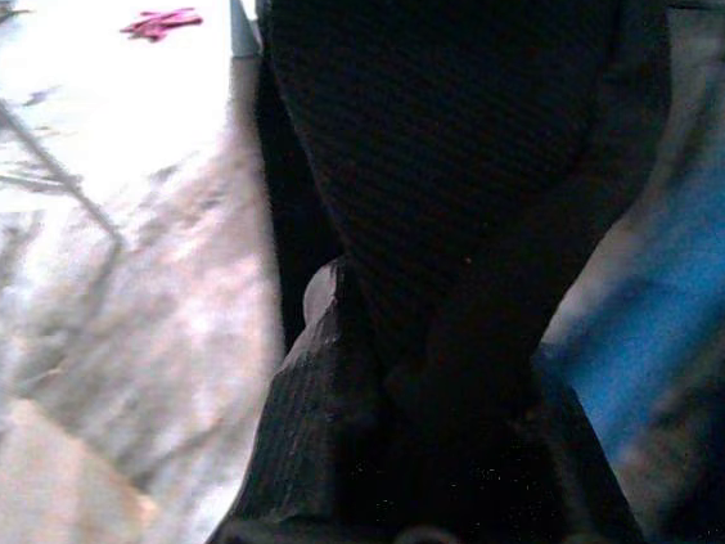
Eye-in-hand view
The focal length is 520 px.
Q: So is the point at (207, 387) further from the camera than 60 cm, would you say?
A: yep
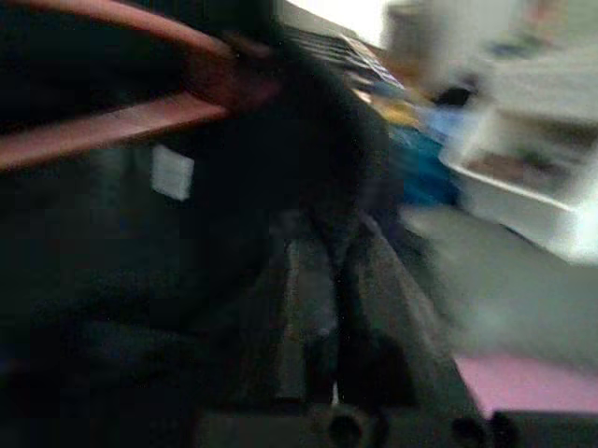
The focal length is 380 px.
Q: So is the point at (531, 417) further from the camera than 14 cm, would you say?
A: nope
